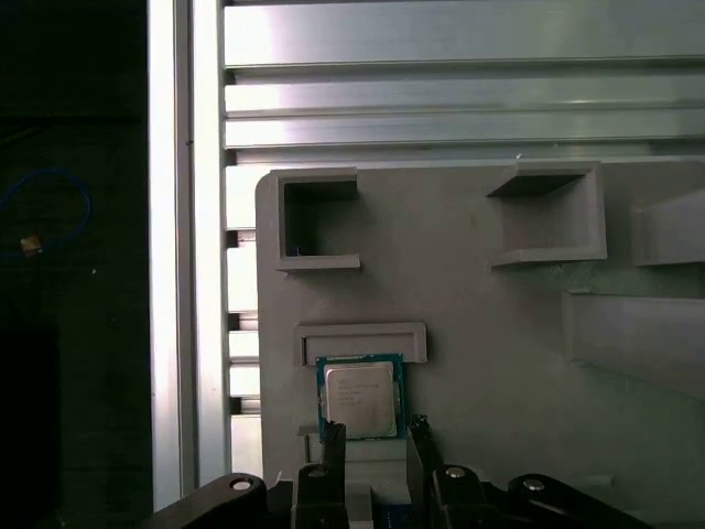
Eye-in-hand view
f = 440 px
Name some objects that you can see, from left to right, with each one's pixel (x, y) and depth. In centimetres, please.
- blue cable: [76, 231], 106.7 cm
- silver CPU chip: [361, 397], 18.7 cm
- gray plastic fixture plate: [408, 339], 19.1 cm
- gray plastic fixture plate: [499, 391], 20.1 cm
- gray plastic fixture plate: [550, 212], 19.7 cm
- gray plastic fixture plate: [660, 342], 14.0 cm
- gray plastic fixture plate: [671, 231], 18.2 cm

